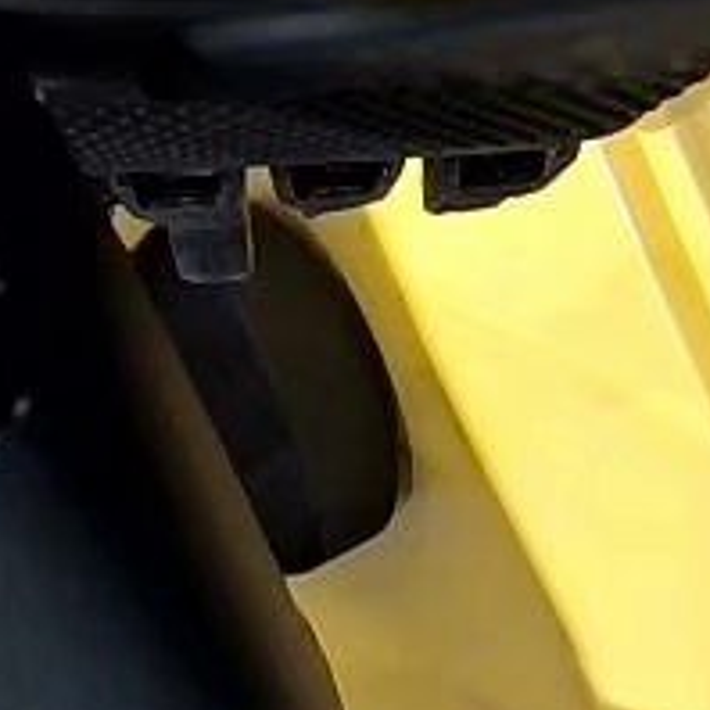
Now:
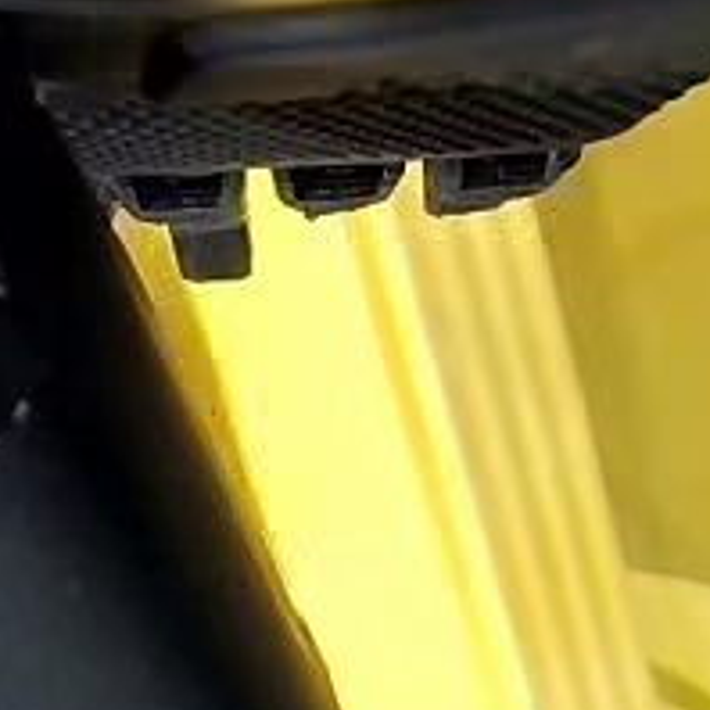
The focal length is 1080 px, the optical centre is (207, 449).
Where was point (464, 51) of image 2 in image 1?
on the gripper
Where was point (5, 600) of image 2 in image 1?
on the gripper
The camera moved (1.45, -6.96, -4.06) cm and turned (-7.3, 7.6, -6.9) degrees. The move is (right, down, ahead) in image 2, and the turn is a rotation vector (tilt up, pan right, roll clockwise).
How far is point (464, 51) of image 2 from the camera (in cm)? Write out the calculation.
In image 1: it moves with the camera, so can't triangulate
Estimated depth ≈ 6.0 cm
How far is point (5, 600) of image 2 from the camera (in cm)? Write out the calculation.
In image 1: it moves with the camera, so can't triangulate
Estimated depth ≈ 6.5 cm
